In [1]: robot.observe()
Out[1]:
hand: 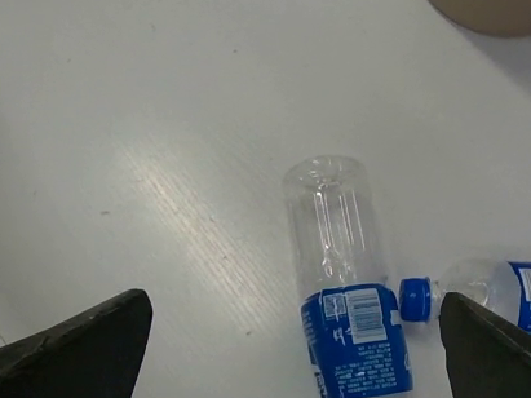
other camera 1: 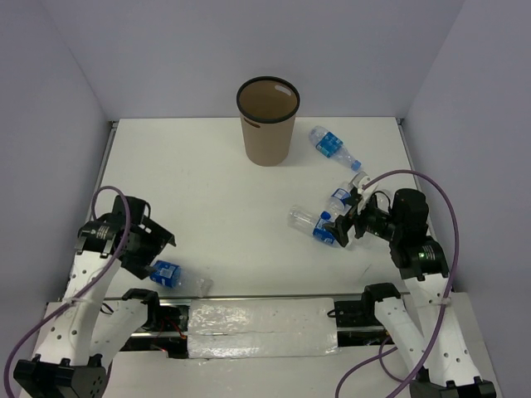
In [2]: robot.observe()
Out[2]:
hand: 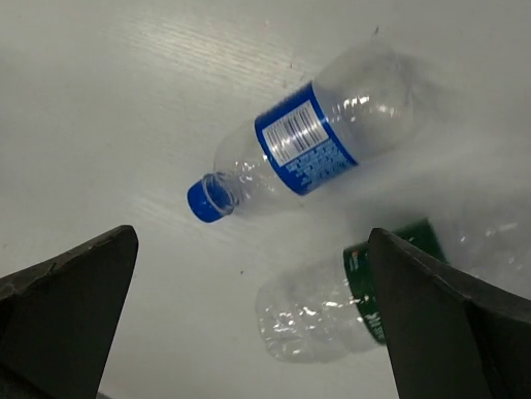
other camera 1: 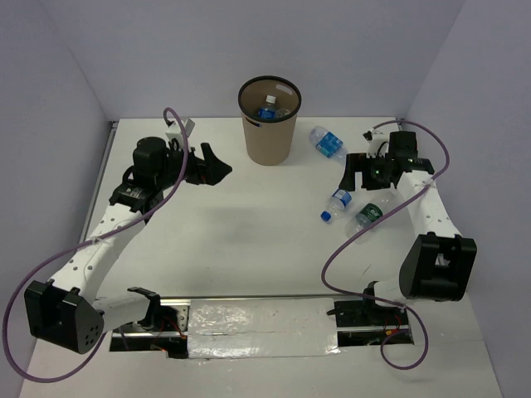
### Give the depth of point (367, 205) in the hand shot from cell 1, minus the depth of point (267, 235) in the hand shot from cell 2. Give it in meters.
0.089

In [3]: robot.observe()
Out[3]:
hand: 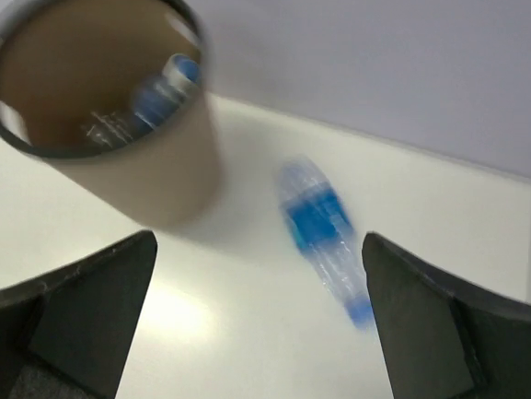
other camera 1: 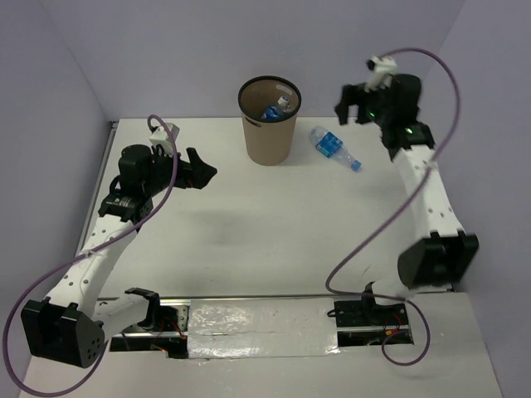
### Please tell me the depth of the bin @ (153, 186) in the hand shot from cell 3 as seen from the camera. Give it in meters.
0.390

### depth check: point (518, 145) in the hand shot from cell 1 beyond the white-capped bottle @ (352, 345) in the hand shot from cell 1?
yes

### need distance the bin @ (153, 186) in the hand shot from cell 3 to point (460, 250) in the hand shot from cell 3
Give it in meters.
0.401

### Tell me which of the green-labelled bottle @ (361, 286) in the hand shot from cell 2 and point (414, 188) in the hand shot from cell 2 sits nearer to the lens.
green-labelled bottle @ (361, 286) in the hand shot from cell 2

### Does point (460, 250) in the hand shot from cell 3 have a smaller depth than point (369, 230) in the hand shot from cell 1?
no

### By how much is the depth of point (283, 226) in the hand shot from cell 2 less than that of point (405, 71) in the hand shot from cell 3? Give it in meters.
0.131

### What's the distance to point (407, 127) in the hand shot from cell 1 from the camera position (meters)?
0.422

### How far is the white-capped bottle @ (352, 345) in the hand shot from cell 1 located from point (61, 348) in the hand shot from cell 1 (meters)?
0.224

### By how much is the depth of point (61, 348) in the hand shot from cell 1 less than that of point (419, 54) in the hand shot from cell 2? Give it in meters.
0.144

